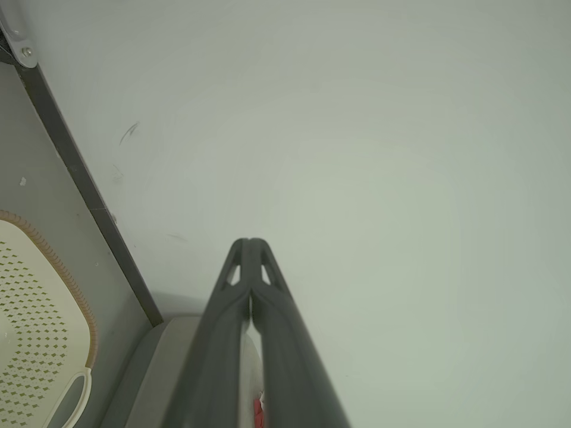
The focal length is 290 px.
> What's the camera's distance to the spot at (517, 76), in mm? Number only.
491
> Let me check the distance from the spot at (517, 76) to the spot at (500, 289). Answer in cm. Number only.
49.4
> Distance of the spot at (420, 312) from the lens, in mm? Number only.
793
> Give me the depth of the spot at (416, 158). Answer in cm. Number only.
57.0
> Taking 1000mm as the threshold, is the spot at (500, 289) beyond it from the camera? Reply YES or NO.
NO
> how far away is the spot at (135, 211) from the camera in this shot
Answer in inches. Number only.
25.3
